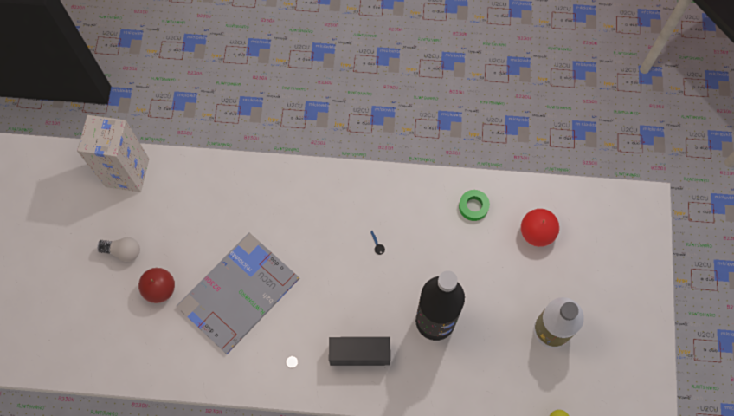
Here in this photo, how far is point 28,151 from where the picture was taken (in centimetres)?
182.2

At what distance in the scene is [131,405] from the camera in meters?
2.426

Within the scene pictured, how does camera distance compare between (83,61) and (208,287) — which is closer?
(208,287)

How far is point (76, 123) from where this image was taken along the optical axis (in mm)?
2708

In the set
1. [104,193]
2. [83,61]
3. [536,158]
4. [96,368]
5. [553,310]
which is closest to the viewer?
[553,310]

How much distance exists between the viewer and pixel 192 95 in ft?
8.977

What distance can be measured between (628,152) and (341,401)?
55.42 inches

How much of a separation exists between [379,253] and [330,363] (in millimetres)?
237

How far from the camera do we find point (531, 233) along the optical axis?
5.568 feet

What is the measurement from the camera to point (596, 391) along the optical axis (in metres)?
1.653

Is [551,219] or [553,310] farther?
[551,219]

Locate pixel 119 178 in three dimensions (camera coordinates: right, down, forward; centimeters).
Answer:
(-48.0, -5.6, 173.2)

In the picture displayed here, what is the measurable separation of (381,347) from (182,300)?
39.5 centimetres

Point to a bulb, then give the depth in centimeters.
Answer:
(120, 248), 170.3 centimeters

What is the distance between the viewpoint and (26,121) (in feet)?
8.894

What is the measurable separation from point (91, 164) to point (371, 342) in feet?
2.035

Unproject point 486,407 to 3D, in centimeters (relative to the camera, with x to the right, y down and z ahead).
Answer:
(21.9, 36.7, 164.5)

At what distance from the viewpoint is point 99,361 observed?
66.04 inches
